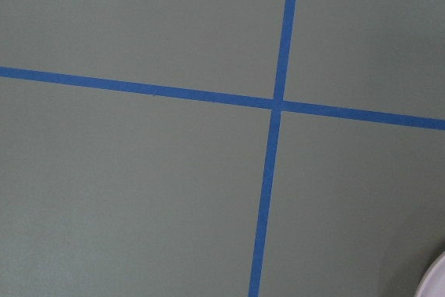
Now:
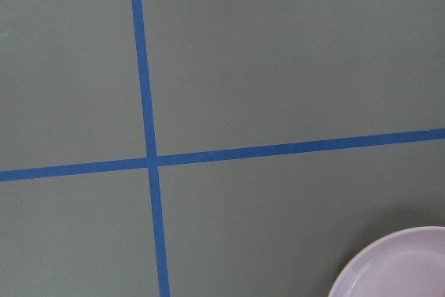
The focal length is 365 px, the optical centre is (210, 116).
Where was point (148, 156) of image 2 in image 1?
[275, 98]
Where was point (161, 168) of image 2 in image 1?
[285, 113]
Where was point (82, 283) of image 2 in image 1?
[181, 206]
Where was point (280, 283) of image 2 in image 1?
[376, 249]
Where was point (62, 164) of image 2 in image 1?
[187, 88]
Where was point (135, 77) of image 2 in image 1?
[279, 17]
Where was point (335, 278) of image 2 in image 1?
[430, 256]
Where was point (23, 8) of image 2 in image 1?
out of view
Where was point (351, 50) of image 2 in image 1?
out of view
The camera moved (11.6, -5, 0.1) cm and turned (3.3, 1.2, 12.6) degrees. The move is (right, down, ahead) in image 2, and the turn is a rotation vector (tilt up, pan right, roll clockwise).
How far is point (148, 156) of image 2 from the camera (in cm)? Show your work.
Same point in image 1: (275, 98)
Lens distortion: small
Corrected for the turn = (275, 98) rotated by (-3.3, -1.2, -12.6) degrees = (264, 106)
Shift in x = 264 - 148 = 116 px
Pixels from centre = 264 - 210 = 54 px
Depth = (focal length * move right - pixels from centre * move ahead) / shift = (365 * 11.6 - 54 * 0.1) / 116 = (4234 - 5.4) / 116 = 4228.6 / 116 = 36.5 cm
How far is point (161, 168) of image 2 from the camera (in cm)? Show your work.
Same point in image 1: (285, 113)
Lens distortion: small
Corrected for the turn = (285, 113) rotated by (-3.3, -1.2, -12.6) degrees = (277, 118)
Shift in x = 277 - 161 = 116 px
Pixels from centre = 277 - 210 = 67 px
Depth = (focal length * move right - pixels from centre * move ahead) / shift = (365 * 11.6 - 67 * 0.1) / 116 = (4234 - 6.7) / 116 = 4227.3 / 116 = 36.4 cm
